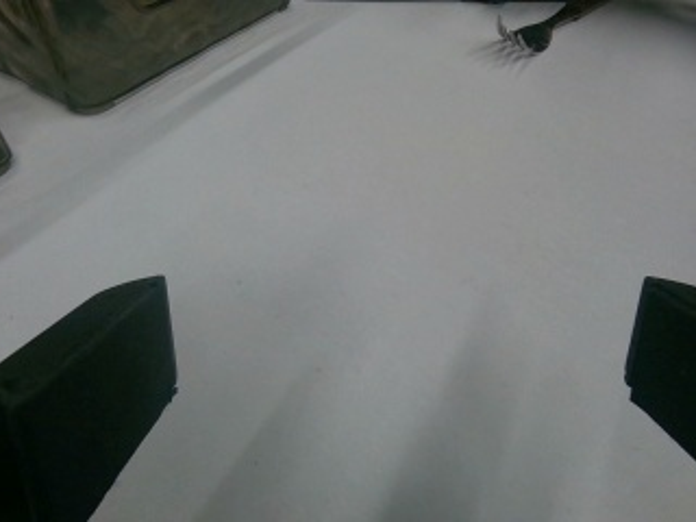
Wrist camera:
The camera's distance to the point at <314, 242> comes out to 17.1 centimetres.
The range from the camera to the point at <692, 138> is 24.8 centimetres.
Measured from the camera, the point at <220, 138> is 19.9 centimetres away.
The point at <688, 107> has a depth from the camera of 26.8 centimetres.
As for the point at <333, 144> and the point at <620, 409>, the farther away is the point at <333, 144>.
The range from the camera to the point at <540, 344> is 15.6 centimetres.
